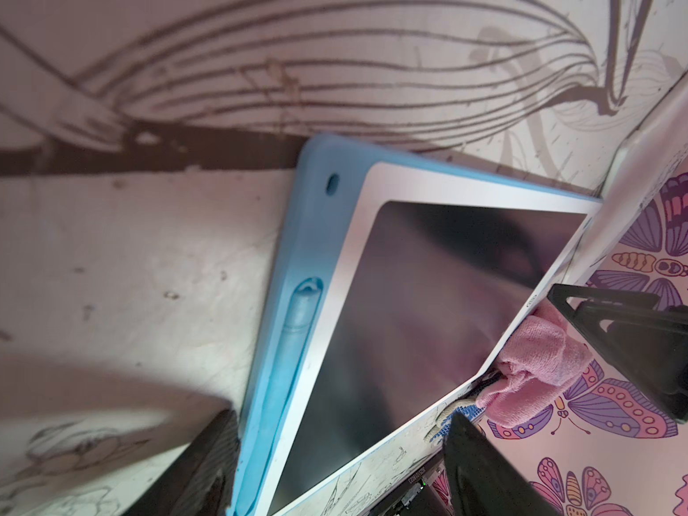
Question: Compute the left/right, up/down and forward/back components of the move to the drawing tablet at column 420, row 255, in the hand frame. No need to be exact. Answer in a sentence.
Answer: Go 3 cm to the right, 4 cm up and 3 cm forward.

